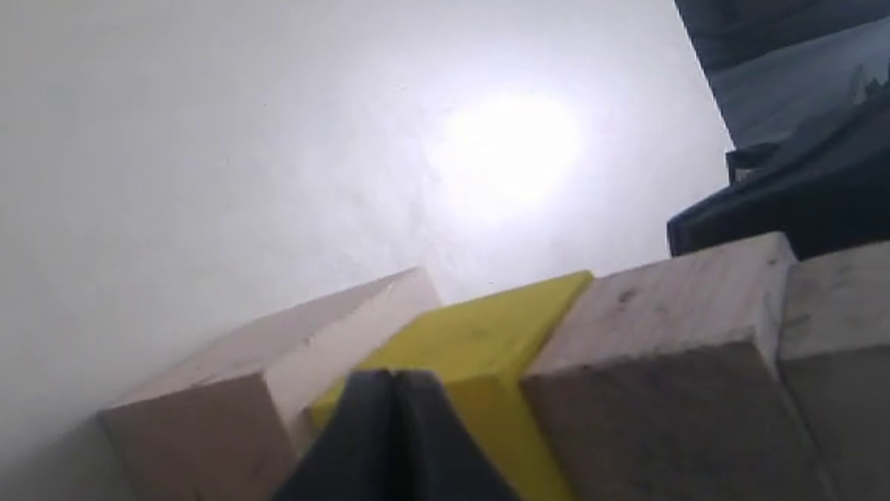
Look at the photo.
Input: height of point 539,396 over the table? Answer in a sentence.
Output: Measured up from the table, point 539,396 is at 14.4 centimetres.
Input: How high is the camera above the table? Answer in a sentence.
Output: The camera is 23.2 centimetres above the table.
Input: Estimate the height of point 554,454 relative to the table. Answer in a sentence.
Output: Point 554,454 is 14.1 centimetres above the table.
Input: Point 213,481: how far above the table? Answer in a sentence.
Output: Point 213,481 is 4.1 centimetres above the table.
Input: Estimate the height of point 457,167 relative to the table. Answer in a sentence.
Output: Relative to the table, the height of point 457,167 is 0.0 centimetres.
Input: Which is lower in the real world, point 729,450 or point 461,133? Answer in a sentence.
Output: Of point 729,450 and point 461,133, point 461,133 is lower.
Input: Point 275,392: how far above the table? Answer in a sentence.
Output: Relative to the table, the height of point 275,392 is 8.1 centimetres.
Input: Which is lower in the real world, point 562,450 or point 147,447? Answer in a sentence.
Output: Of point 562,450 and point 147,447, point 147,447 is lower.
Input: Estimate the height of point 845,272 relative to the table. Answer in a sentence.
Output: Point 845,272 is 20.0 centimetres above the table.
